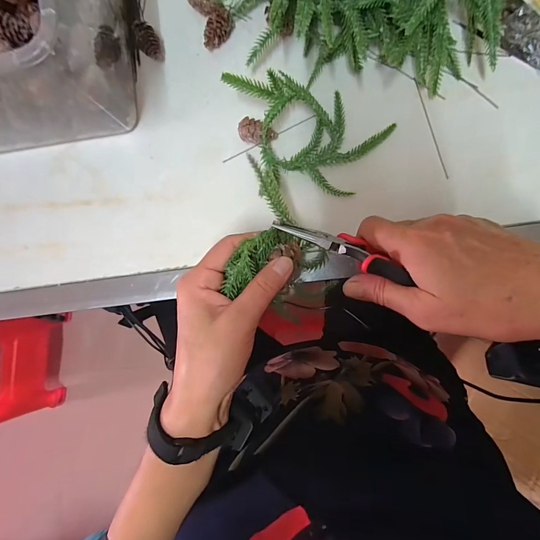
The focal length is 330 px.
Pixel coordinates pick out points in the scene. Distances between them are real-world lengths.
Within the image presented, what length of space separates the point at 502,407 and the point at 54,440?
2.151 m

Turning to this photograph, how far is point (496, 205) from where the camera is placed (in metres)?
0.297

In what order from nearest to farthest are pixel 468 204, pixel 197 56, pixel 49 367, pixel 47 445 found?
pixel 468 204 < pixel 197 56 < pixel 49 367 < pixel 47 445

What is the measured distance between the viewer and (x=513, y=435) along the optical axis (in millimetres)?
654

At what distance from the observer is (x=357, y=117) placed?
1.030 ft

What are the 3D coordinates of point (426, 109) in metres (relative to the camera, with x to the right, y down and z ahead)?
(0.147, -0.151, 0.306)

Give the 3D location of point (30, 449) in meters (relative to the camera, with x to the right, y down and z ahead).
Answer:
(-1.279, 0.956, 1.775)

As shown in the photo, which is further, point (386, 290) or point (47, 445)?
point (47, 445)

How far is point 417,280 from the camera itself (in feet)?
0.656

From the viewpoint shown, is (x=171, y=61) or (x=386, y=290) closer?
(x=386, y=290)

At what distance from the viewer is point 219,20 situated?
307 millimetres

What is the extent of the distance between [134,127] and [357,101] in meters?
0.225

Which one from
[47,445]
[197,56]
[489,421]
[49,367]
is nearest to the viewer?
[197,56]

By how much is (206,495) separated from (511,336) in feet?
0.815

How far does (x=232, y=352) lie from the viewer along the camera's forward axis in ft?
0.709

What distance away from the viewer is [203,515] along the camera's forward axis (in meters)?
0.253

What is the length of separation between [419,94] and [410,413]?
295 millimetres

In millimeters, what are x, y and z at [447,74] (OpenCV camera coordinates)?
(166, -181, 302)

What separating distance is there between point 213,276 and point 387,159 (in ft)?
0.682

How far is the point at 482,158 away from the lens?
0.300 meters

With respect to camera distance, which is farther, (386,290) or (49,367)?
(49,367)

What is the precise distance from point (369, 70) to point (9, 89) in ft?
0.993

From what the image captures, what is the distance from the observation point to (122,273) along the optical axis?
1.120 ft
